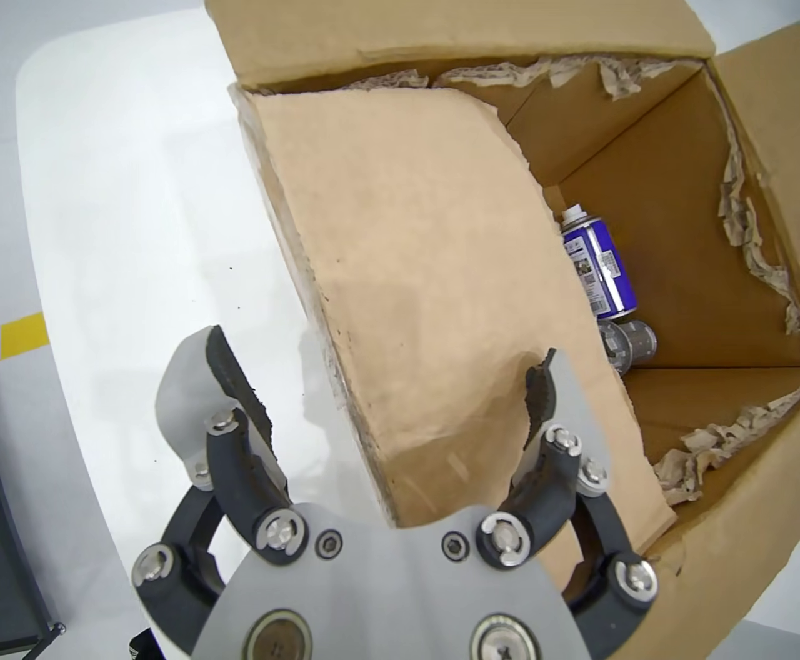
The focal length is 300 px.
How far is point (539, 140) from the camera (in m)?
0.206
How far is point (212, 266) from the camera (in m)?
0.242
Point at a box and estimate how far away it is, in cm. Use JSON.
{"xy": [676, 143], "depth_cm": 20.9}
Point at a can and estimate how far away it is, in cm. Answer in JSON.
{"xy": [592, 253], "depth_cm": 27.5}
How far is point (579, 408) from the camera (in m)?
0.091
